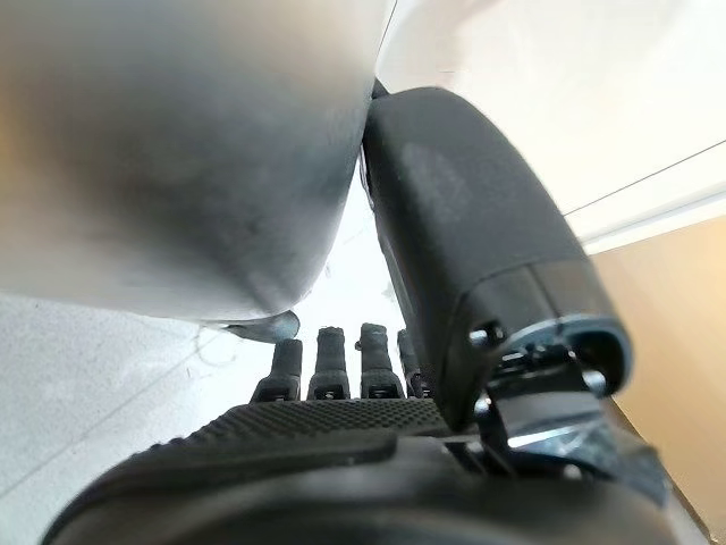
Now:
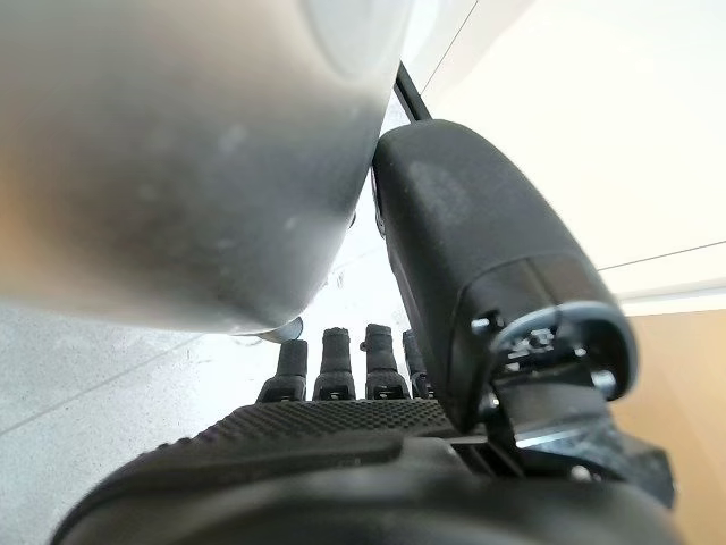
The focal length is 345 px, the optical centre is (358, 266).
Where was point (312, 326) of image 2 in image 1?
[308, 320]
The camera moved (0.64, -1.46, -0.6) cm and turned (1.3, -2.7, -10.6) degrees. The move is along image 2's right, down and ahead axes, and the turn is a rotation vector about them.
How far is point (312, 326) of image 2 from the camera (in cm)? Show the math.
In image 1: (308, 320)
Lens distortion: small
Corrected for the turn = (308, 320) rotated by (-1.3, 2.7, 10.6) degrees = (315, 319)
Disparity in y = 319 - 326 = -7 px, too small to triangulate
Depth by eye ≈ 70.0 cm
